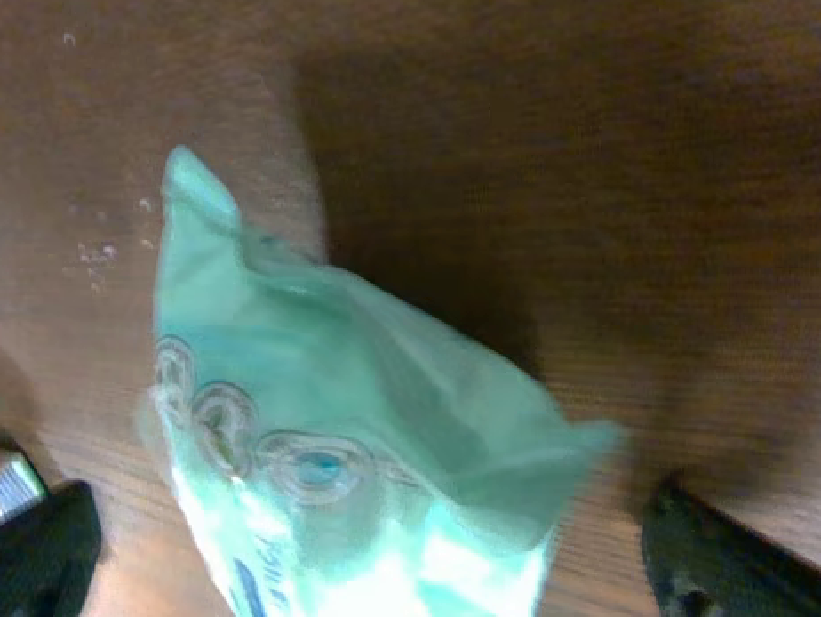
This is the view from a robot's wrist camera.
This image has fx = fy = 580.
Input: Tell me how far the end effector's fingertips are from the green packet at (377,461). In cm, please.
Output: 1.7 cm.
